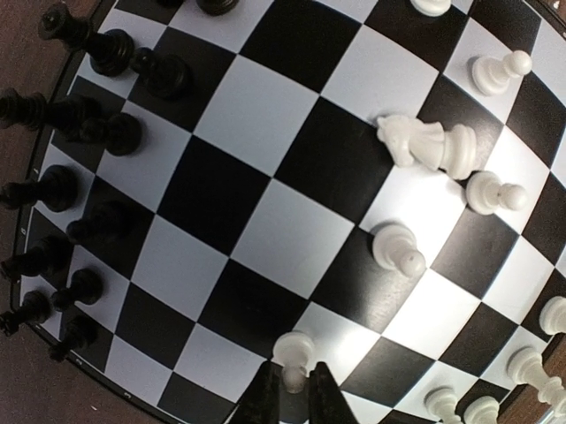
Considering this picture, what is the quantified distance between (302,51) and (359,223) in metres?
0.061

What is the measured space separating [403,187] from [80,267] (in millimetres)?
134

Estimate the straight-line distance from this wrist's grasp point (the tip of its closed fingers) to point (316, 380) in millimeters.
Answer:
15

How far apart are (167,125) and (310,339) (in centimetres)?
9.3

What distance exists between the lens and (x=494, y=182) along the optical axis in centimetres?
8.6

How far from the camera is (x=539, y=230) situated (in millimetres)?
96

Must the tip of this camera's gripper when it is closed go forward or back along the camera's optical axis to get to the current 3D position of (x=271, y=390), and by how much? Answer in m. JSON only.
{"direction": "back", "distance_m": 0.017}

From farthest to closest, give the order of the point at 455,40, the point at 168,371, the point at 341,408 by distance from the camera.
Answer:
the point at 168,371
the point at 455,40
the point at 341,408

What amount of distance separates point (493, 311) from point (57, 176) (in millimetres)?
187

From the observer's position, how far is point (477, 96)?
8.8 centimetres

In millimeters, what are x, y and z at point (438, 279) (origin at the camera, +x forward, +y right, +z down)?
(101, 55, 22)

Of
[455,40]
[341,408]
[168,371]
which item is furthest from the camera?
[168,371]

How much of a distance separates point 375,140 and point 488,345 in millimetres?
104

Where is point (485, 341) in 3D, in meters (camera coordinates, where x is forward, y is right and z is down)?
(0.105, 0.086, 0.054)

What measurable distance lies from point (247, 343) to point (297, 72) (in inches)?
3.94

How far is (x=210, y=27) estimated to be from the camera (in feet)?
0.289

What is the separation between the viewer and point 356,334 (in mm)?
106

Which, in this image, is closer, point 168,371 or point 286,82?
point 286,82

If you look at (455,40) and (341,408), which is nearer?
(341,408)

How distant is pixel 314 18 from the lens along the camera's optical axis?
3.40 inches

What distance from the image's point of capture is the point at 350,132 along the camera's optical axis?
0.093m

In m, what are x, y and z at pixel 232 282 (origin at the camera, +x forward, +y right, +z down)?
(0.104, -0.021, 0.022)

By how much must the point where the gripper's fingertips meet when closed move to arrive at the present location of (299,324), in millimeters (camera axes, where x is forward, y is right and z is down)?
(13, 2, -14)

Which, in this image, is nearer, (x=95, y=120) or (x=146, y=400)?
(x=95, y=120)

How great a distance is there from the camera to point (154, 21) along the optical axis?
0.287 ft

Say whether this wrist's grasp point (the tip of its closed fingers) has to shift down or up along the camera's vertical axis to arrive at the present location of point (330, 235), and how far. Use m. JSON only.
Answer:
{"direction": "up", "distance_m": 0.048}

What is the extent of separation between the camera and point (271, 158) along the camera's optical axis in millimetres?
96
